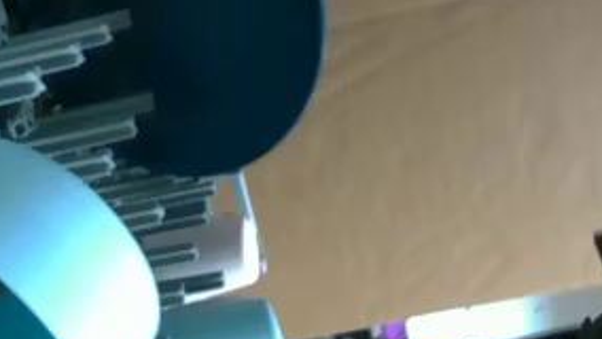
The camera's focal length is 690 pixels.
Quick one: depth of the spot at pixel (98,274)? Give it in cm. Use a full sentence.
Looking through the camera, the spot at pixel (98,274) is about 20.1 centimetres away.
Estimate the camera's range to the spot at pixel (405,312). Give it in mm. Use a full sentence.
The spot at pixel (405,312) has a depth from the camera of 953 millimetres.
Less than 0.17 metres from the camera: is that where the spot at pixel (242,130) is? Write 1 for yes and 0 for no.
0
